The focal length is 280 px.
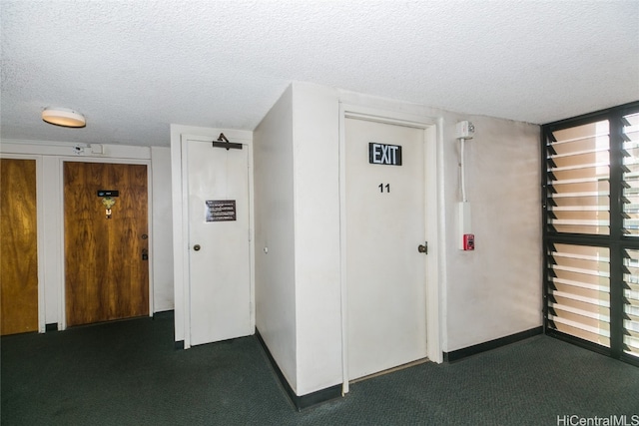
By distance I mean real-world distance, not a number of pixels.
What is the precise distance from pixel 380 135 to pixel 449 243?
1.21 meters

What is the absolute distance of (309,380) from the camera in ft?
6.68

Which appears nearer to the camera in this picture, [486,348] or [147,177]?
[486,348]

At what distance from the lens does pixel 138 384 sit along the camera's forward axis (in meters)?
2.36

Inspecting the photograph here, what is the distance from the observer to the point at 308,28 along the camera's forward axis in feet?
4.58

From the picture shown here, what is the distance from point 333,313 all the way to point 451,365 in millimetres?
1347

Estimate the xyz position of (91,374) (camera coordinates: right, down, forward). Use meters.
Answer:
(-2.08, 1.47, 2.53)

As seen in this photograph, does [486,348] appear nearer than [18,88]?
No

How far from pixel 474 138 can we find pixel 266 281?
2561mm

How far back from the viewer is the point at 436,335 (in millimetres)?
2602

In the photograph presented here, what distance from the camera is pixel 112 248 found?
12.5ft

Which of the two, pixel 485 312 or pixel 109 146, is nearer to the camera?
pixel 485 312

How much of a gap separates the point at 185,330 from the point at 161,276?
135cm

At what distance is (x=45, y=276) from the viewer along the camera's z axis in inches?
139

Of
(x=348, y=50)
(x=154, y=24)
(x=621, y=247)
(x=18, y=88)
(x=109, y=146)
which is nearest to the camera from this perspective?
(x=154, y=24)

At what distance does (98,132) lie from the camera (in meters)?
3.18

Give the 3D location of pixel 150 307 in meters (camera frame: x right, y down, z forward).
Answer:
(-2.41, 1.35, 3.95)

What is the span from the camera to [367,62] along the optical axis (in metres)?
1.75

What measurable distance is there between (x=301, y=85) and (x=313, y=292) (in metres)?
1.52

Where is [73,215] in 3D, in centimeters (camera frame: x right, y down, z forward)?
(-325, 4, 366)

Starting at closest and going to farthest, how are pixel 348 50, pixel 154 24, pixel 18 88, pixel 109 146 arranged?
1. pixel 154 24
2. pixel 348 50
3. pixel 18 88
4. pixel 109 146

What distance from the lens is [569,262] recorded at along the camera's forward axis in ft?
9.93

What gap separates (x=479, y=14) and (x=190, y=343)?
3645 mm
